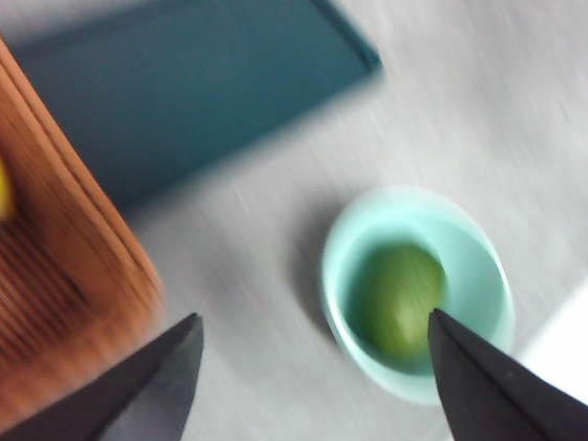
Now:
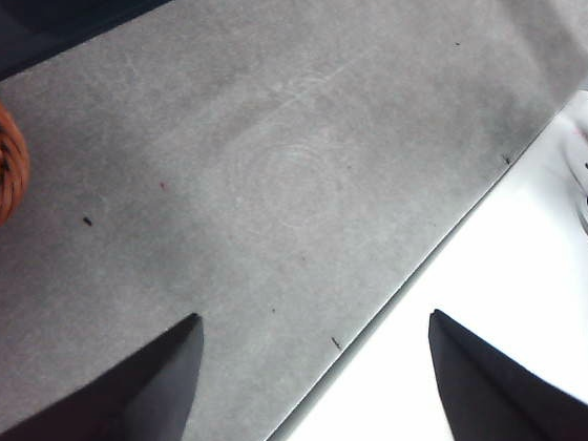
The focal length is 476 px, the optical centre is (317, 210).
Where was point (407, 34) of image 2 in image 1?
[484, 154]
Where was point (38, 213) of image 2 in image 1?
hidden
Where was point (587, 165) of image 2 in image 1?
out of view
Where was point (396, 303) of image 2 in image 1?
hidden
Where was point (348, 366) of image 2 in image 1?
out of view
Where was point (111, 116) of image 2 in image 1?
[222, 247]
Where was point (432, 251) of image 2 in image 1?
hidden
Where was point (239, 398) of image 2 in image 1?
out of view
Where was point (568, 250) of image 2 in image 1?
out of view
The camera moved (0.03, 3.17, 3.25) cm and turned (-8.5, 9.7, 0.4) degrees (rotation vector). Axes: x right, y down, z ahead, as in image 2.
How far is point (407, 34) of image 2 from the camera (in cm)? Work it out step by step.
In image 1: (484, 154)
Lens distortion: small
Without the rotation = (484, 154) rotated by (8.5, -9.7, -0.4) degrees = (400, 84)
Parallax in y = 84 − 34 = 50 px
Pixels from centre = 84 − 210 = -126 px
Depth = (focal length × move down − pixels from centre × move ahead) / parallax = (476 × 3.17 − (-126) × 3.25) / 50 = (1508.92 − (-409.5)) / 50 = 1918.42 / 50 = 38.4 cm
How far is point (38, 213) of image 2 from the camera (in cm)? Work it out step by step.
In image 1: hidden, so can't triangulate
Estimated depth ≈ 24.1 cm
